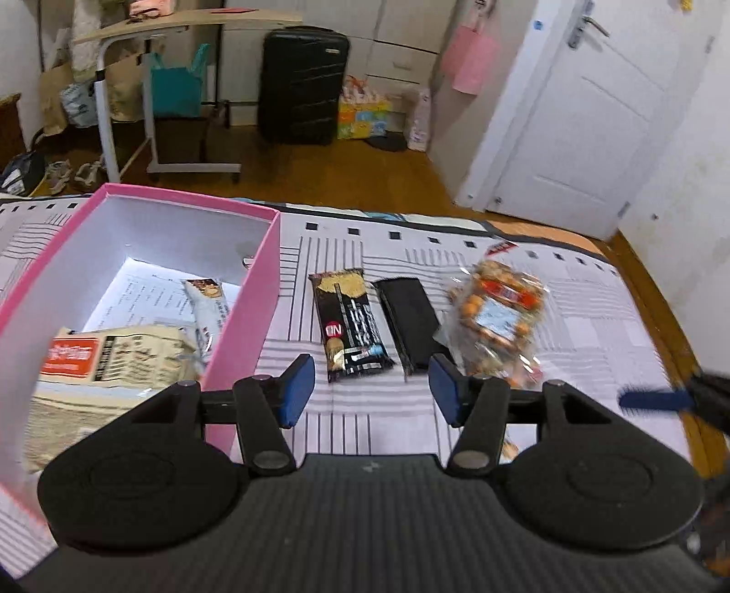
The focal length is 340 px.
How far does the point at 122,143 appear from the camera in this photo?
3.295ft

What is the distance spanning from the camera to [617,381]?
0.339m

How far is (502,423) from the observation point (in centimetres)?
7.0

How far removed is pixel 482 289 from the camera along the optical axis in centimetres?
34.5

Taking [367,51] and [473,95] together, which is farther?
[367,51]

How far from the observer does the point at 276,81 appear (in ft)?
3.804

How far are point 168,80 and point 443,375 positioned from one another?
136.2cm

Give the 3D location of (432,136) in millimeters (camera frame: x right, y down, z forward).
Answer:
(311, -722, 1562)

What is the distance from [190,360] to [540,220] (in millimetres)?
1547

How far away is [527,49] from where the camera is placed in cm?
85.1

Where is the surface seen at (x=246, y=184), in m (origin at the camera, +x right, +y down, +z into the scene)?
(-0.451, -0.360, 1.162)

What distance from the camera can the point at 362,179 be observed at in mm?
1343

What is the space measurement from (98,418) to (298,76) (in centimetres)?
136.2

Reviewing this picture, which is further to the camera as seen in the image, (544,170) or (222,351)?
(544,170)

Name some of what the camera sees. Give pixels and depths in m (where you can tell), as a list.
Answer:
- large beige snack bag [114, 361]: 0.191 m
- pink box [269, 283]
- small pale bar [208, 306]: 0.289 m
- bed [593, 329]: 0.394 m
- plain black bar [411, 324]: 0.333 m

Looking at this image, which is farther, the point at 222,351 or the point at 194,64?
the point at 194,64

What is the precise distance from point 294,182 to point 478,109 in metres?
0.763

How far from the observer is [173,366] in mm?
203
